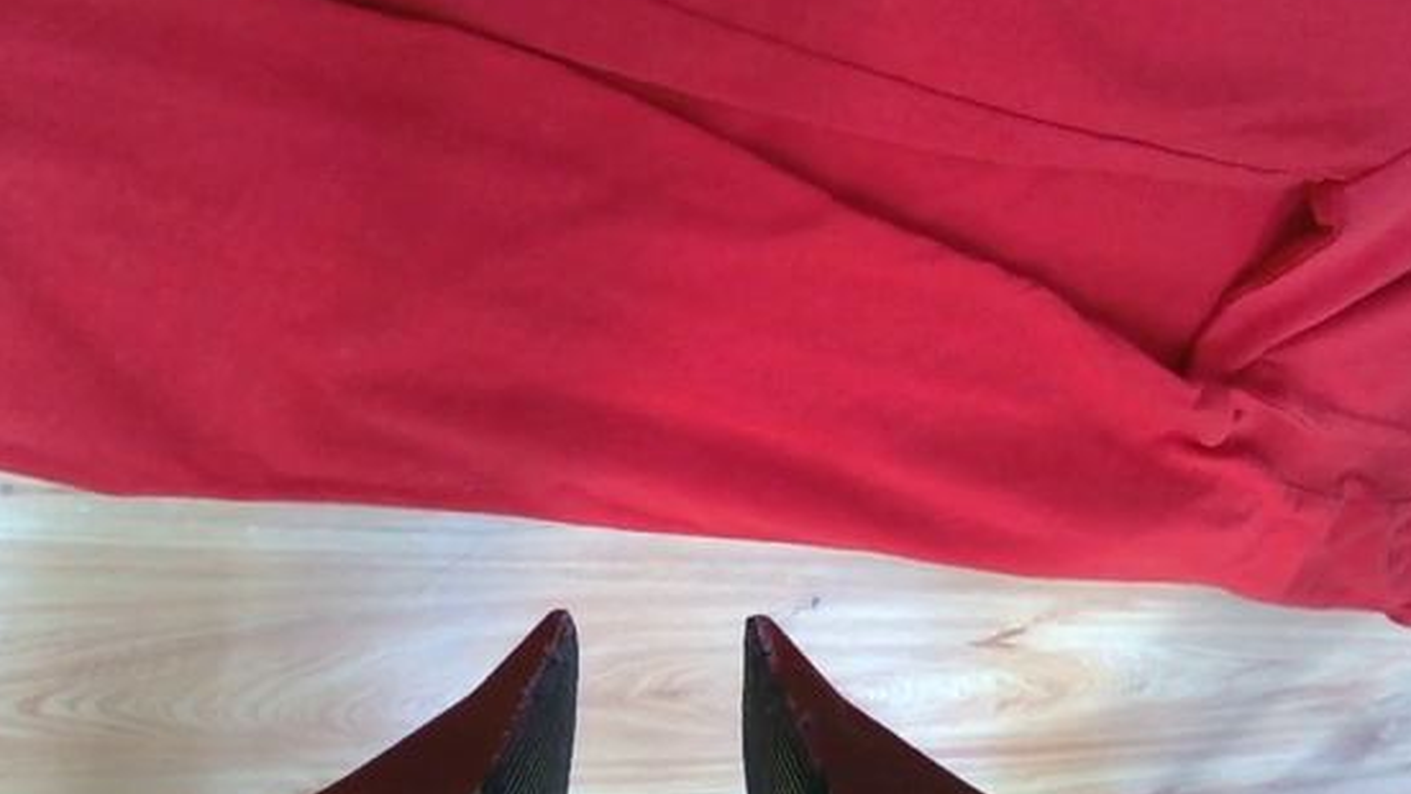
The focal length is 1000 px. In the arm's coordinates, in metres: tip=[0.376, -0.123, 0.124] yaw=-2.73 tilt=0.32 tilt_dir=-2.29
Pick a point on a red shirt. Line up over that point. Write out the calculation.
Red shirt: at (600, 262)
Spot straight below the gripper: (526, 282)
Gap right in the image ≈ 0.018 m
Gap up in the image ≈ 0.003 m
Image right, in the arm's axes = (cos(yaw), sin(yaw)) = (cos(-2.73), sin(-2.73)) = (-0.916, -0.400)
Image up, in the arm's axes = (-sin(yaw), cos(yaw)) = (0.400, -0.916)
Move = gap right × image right + gap up × image up = 0.018 × (-0.916, -0.400) + 0.003 × (0.400, -0.916) = (-0.015, -0.010) m
New position = tip + move = (0.376, -0.123) + (-0.015, -0.010) = (0.361, -0.133) m
Length of the move = √((-0.015)² + (-0.010)²) = 0.018 m
Lined up to begin with (within 0.02 m)? 0.018 < 0.02, so yes
